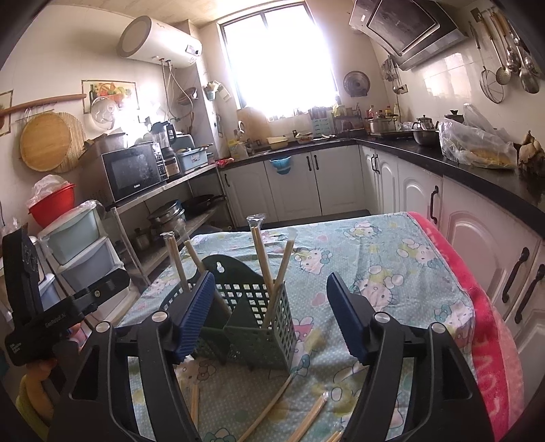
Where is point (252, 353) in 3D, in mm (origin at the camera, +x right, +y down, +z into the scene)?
(-24, 168, 233)

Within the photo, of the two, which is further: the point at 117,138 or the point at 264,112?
the point at 264,112

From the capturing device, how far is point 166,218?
1.183 meters

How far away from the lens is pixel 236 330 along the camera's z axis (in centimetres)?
21.3

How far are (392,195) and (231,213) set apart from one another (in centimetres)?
143.1

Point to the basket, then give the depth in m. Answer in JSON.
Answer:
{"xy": [249, 316], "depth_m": 0.276}

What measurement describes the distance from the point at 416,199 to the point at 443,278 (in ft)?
1.602

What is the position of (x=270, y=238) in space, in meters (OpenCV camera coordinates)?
(0.000, 0.043, 0.631)

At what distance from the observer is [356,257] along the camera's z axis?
0.436 meters

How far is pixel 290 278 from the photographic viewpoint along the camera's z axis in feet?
1.421

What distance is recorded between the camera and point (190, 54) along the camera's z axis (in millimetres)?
1427

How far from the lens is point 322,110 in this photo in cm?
192.8

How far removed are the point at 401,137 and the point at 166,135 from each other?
153.6cm

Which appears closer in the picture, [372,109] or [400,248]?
[400,248]

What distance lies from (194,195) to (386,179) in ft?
5.543

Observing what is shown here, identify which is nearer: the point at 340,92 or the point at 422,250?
the point at 422,250

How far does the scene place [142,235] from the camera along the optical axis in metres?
1.171

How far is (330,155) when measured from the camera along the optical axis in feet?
5.242
